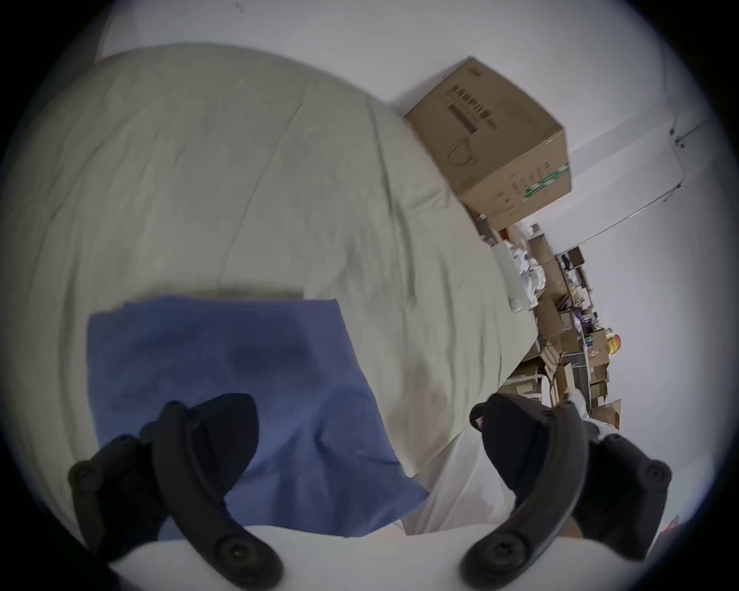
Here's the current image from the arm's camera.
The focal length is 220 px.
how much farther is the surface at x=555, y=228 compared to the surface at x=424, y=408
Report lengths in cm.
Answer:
174.3
